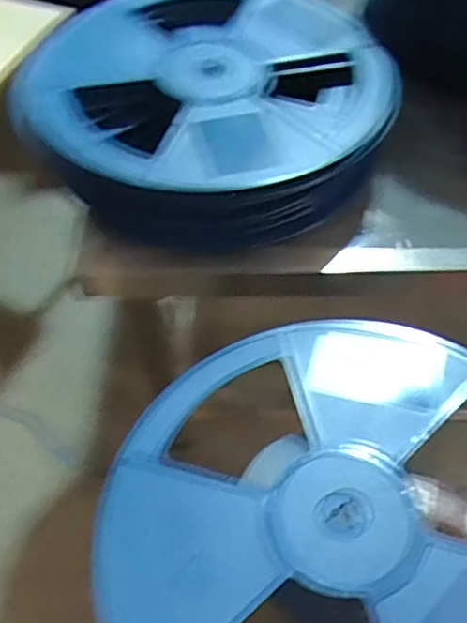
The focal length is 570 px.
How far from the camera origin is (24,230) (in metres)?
1.196

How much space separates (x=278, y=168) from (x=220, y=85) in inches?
4.82

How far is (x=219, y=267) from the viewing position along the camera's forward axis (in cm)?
49.5

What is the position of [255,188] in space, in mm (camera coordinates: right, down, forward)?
(17, -96, 452)

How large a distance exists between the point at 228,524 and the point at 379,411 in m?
0.140

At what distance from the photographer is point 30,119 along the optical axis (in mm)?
506

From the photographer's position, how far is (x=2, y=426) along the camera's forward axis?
0.908 meters

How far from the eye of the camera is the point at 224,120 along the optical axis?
0.494 m

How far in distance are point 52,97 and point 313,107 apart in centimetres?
23.4

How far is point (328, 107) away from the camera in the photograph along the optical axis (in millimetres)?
532

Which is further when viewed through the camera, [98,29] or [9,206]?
[9,206]

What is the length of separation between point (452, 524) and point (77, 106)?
447mm

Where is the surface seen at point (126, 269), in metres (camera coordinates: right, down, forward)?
(-0.094, -0.036, 0.505)

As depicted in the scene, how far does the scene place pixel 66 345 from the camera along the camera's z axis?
3.178 ft

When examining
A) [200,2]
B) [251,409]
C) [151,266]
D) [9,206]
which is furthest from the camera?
[9,206]

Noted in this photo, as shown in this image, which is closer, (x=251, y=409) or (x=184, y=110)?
(x=184, y=110)

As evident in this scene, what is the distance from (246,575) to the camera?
0.349m

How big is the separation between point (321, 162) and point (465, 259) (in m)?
0.155

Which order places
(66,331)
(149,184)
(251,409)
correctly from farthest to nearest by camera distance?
(66,331), (251,409), (149,184)

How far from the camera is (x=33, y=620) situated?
2.460 ft

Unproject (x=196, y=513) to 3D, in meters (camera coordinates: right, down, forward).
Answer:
(-0.025, 0.136, 0.379)

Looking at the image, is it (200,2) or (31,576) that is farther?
(31,576)

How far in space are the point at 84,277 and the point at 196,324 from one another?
0.321 metres
